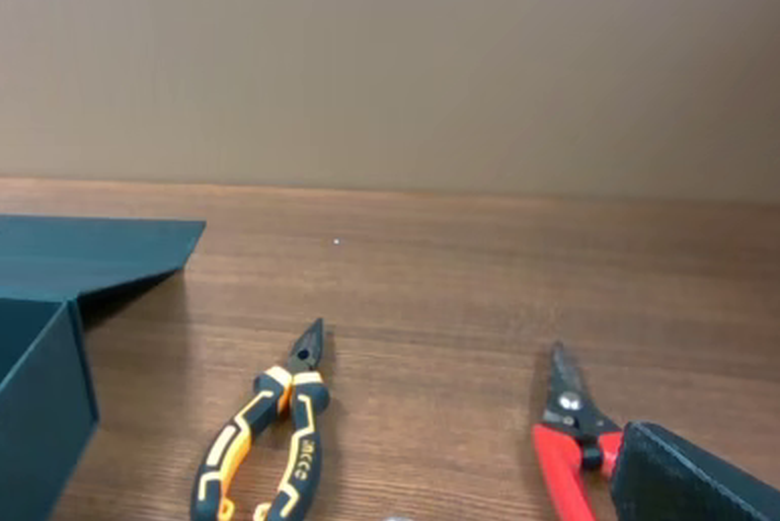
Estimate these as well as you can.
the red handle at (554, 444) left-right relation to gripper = Right
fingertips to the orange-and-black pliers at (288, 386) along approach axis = 219 millimetres
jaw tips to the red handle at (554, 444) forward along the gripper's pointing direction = 174 millimetres
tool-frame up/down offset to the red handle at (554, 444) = 167 millimetres down
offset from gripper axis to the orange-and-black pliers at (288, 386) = 7 millimetres left, 168 millimetres down
